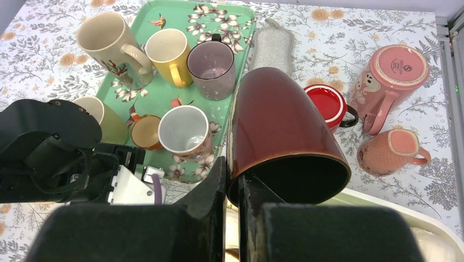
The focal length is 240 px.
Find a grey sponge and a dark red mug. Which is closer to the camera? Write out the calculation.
Grey sponge: pixel (272, 43), depth ≈ 52.6 cm
Dark red mug: pixel (279, 125), depth ≈ 11.7 cm
Depths: 11.7 < 52.6
Closer: dark red mug
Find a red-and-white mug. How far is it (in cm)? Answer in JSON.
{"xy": [329, 103], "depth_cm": 38.6}
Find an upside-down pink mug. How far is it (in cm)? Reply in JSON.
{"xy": [388, 71], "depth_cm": 36.2}
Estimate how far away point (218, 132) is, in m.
0.475
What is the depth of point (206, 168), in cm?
45.0
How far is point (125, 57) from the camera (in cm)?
43.2
